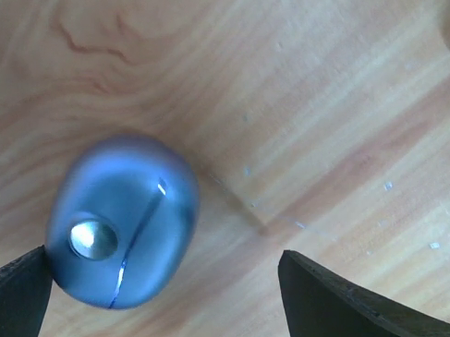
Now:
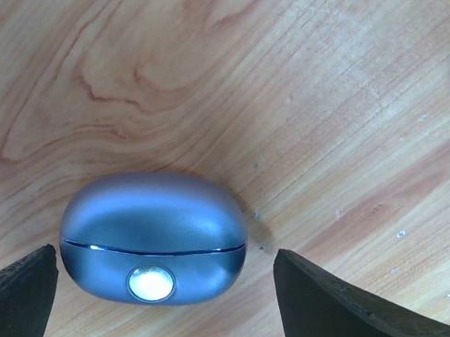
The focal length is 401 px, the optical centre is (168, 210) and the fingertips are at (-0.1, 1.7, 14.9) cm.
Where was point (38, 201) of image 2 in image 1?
[18, 164]
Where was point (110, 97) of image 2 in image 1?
[92, 47]
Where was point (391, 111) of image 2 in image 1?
[379, 58]
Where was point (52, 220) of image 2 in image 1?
[34, 183]
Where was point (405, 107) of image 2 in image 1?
[392, 54]
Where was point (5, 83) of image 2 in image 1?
out of view
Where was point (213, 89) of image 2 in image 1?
[201, 36]
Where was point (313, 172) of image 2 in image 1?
[303, 124]
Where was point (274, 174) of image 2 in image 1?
[264, 127]
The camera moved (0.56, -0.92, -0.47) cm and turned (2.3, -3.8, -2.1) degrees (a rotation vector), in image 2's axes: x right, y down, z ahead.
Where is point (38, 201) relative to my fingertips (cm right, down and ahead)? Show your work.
Same point in image 1: (18, 164)
Lens distortion: small
With the camera's turn undone = (18, 164) rotated by (-2.3, 3.8, 2.1) degrees = (50, 176)
Shift in y = 176 − 201 = -25 px
Pixels from centre = 176 − 210 = -34 px
Depth = (focal length × move down − pixels from centre × move ahead) ÷ shift = (401 × (-0.92) − (-34) × (-0.47)) ÷ (-25) = (-368.92 − 15.98) ÷ (-25) = -384.9 ÷ (-25) = 15.4 cm
Right of the camera = (x − centre x) × depth ÷ focal length = (38 − 168) × 15.4 ÷ 401 = -5.0 cm
Down from the camera = (y − centre y) × depth ÷ focal length = (201 − 210) × 15.4 ÷ 401 = -0.3 cm
From the fingertips = (right, down, depth) − fingertips = (-5.0, -0.3, 15.4) − (-0.1, 1.7, 14.9) = (-4.9, -2.0, 0.5) cm
Is that point where the fingertips would close? no
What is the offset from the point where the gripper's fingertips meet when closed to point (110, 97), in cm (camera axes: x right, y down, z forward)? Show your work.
Same point in image 1: (92, 47)
Lens distortion: small
With the camera's turn undone = (92, 47) rotated by (-2.3, 3.8, 2.1) degrees = (126, 65)
Shift in y = 65 − 97 = -32 px
Pixels from centre = 65 − 210 = -145 px
Depth = (focal length × move down − pixels from centre × move ahead) ÷ shift = (401 × (-0.92) − (-145) × (-0.47)) ÷ (-32) = (-368.92 − 68.15) ÷ (-32) = -437.07 ÷ (-32) = 13.7 cm
Right of the camera = (x − centre x) × depth ÷ focal length = (110 − 168) × 13.7 ÷ 401 = -2.0 cm
Down from the camera = (y − centre y) × depth ÷ focal length = (97 − 210) × 13.7 ÷ 401 = -3.9 cm
From the fingertips = (right, down, depth) − fingertips = (-2.0, -3.9, 13.7) − (-0.1, 1.7, 14.9) = (-1.9, -5.6, -1.2) cm
Is that point where the fingertips would close? no
